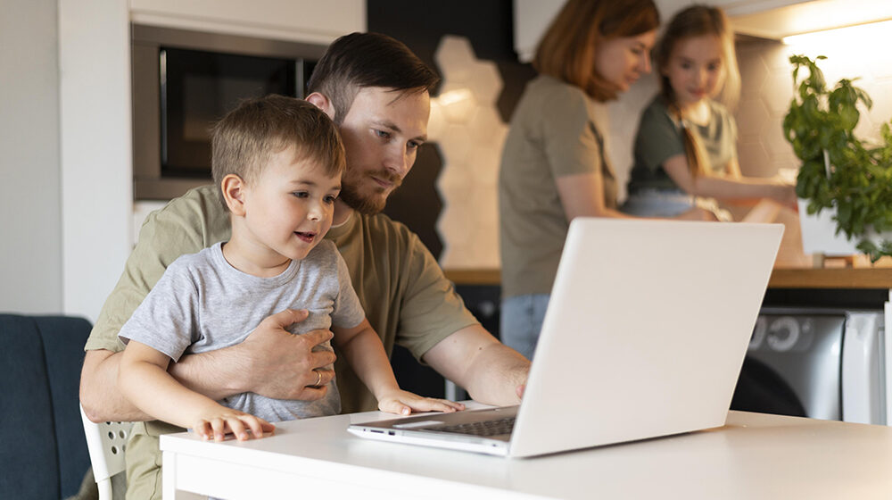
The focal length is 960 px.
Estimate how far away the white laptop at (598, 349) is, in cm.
81.2
